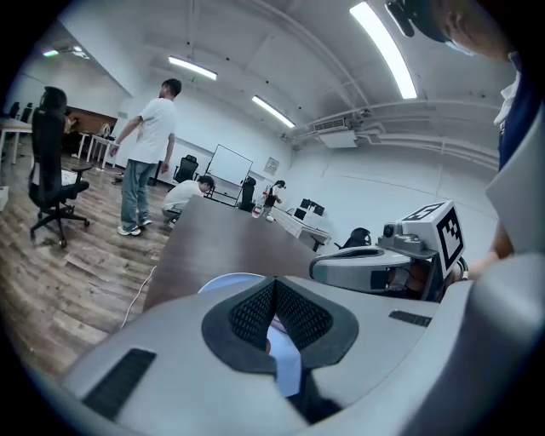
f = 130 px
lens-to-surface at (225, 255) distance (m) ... 0.4
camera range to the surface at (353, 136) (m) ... 2.3
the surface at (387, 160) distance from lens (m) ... 2.1
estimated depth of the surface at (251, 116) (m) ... 3.9
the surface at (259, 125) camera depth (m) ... 4.1
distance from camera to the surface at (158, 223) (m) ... 1.6
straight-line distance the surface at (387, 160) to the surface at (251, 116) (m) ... 4.4
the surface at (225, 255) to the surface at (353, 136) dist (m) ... 3.4
